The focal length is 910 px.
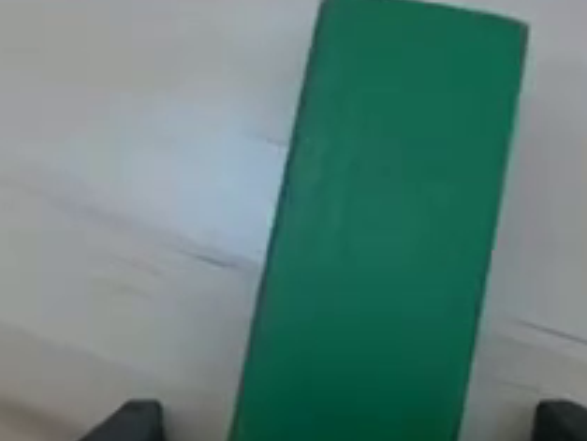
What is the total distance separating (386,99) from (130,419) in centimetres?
4.3

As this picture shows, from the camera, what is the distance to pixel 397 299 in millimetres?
88

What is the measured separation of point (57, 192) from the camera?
10.5 cm

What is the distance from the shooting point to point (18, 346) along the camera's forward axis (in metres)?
0.102

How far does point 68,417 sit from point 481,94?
5.6 cm

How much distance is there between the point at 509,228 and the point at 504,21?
0.077ft

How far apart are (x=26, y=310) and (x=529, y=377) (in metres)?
0.057

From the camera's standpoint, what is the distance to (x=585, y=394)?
10.0 cm

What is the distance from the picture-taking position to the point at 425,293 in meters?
0.088

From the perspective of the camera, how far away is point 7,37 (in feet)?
0.354

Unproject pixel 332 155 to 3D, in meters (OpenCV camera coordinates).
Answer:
(0.004, -0.006, 0.091)

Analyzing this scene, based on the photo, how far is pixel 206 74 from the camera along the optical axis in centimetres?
10.7

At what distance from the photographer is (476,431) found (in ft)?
0.327

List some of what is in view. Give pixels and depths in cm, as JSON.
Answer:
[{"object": "green bar", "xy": [369, 352], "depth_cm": 8.7}]

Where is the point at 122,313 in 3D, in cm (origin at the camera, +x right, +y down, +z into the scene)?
(-1.9, 1.1, 10.2)
